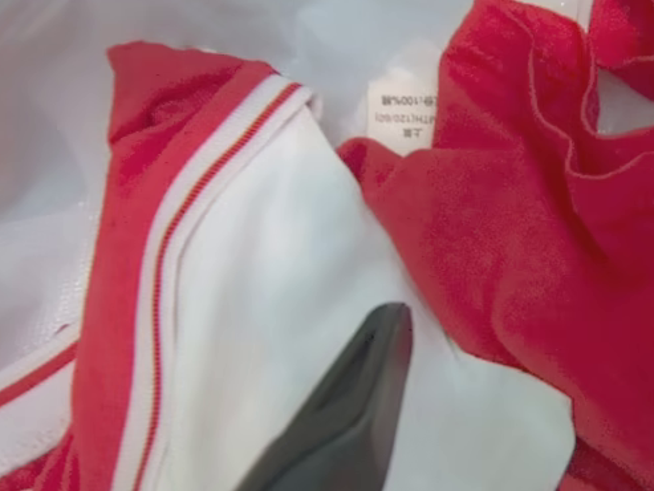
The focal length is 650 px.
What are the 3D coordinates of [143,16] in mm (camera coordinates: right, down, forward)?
(-43, -56, 181)

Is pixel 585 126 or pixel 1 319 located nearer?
pixel 585 126

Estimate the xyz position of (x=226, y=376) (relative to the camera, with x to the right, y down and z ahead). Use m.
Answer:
(-0.022, 0.030, 0.159)

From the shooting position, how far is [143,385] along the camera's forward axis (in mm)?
163

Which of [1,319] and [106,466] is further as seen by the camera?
[1,319]

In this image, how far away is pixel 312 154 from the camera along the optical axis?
17.1 centimetres

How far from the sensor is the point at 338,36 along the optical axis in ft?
0.636

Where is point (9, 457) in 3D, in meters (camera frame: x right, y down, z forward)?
(-0.073, 0.050, 0.174)

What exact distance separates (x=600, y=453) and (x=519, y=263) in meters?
0.050

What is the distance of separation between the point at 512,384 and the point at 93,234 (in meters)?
0.116

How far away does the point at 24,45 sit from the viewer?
0.553 feet

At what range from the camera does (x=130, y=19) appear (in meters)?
0.180

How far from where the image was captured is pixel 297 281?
0.542 ft

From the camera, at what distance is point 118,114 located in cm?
18.4

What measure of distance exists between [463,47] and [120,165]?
9.0 cm

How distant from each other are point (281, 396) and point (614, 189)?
9.2cm

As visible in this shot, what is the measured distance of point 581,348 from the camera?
0.138 m

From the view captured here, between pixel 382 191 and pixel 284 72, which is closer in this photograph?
pixel 382 191

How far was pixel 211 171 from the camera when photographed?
0.171m
